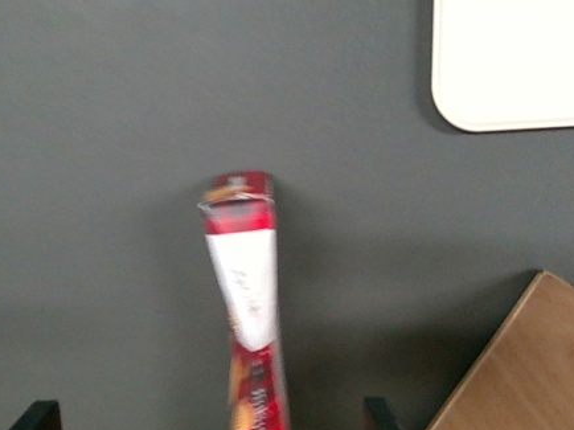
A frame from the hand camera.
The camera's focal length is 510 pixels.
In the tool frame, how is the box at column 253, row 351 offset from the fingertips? right by 0.7 inches, down by 1.5 inches, forward by 5.6 inches
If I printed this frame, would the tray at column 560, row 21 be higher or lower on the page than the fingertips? higher
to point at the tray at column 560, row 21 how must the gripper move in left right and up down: right by 9.0 inches, up by 6.6 inches
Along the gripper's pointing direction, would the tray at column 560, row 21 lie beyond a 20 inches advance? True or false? false
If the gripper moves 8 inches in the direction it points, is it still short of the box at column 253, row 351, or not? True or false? false
